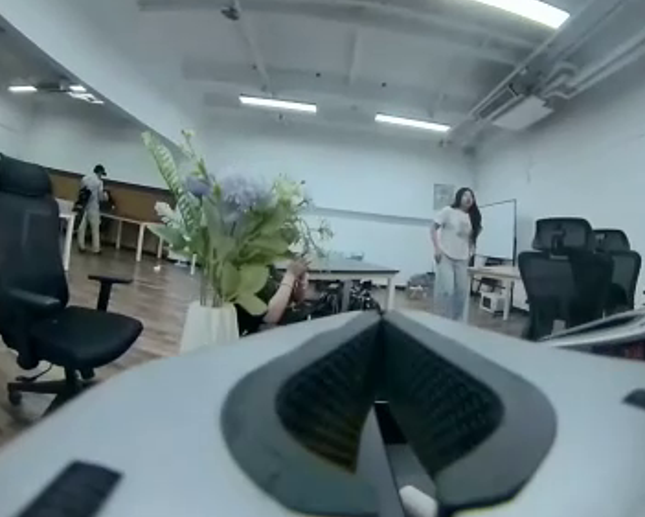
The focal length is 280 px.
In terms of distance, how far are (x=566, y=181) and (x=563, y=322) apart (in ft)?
8.778

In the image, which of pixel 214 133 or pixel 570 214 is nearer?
pixel 570 214

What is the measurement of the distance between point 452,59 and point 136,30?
4.223 meters

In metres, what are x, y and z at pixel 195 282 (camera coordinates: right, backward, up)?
(-1.853, -4.131, -0.400)

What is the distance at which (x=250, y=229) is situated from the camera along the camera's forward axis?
27.9 centimetres

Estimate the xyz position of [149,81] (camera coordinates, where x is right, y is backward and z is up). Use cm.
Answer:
(-255.7, -315.9, 226.2)

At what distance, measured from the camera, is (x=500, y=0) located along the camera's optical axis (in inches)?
44.15

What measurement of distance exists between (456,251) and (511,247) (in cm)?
148.8

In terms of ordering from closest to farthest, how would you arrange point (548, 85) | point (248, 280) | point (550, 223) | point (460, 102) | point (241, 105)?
point (248, 280)
point (550, 223)
point (548, 85)
point (460, 102)
point (241, 105)

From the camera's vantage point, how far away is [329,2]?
211.3 centimetres

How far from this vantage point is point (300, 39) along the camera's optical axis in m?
2.885

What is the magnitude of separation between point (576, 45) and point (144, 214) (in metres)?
7.005

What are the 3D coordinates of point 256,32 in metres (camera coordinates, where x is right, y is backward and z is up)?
(-0.998, -2.822, 2.821)

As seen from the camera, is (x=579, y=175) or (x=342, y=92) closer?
(x=579, y=175)

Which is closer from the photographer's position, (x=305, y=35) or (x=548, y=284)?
(x=548, y=284)

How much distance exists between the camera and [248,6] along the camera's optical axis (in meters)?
2.228

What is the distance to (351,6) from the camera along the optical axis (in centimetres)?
215.5

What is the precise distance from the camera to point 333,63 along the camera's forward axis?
3299 millimetres

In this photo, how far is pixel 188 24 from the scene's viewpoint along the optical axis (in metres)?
2.734

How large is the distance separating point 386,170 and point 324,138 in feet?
4.350

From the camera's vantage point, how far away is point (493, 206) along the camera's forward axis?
12.687ft

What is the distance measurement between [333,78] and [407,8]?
6.005 feet

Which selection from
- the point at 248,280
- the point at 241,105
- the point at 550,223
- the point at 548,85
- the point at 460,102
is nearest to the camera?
the point at 248,280
